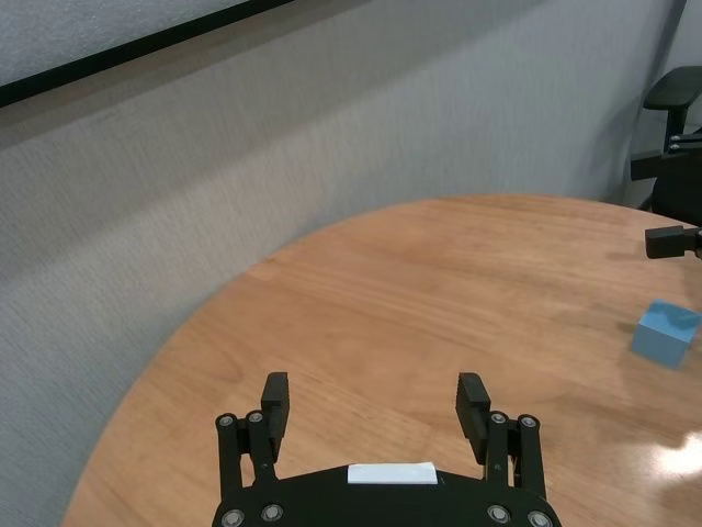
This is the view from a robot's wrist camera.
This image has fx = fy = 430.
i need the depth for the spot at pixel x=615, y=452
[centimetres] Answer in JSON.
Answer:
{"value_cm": 26.3}
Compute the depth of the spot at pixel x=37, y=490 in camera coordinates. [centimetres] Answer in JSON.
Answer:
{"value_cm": 41.4}
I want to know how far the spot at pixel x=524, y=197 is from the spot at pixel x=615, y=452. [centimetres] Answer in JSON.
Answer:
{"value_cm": 29.4}
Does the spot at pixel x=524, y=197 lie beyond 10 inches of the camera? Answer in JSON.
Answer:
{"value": true}
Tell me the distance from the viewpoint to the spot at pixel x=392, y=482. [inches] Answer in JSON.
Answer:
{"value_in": 3.9}
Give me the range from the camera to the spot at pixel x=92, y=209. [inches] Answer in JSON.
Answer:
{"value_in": 14.3}
